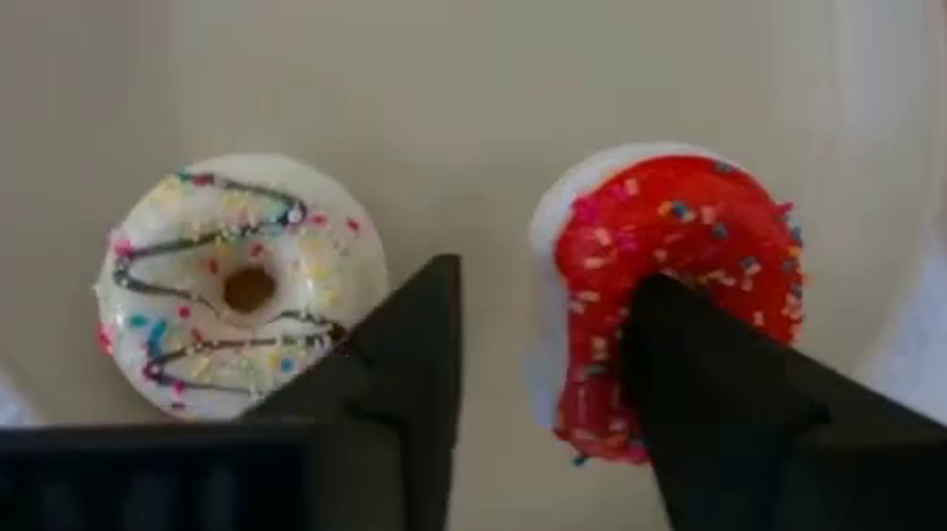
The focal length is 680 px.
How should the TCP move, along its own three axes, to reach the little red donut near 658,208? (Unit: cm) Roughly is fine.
right: 1 cm, then up: 2 cm, then back: 1 cm
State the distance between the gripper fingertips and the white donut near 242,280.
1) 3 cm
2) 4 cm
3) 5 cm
3
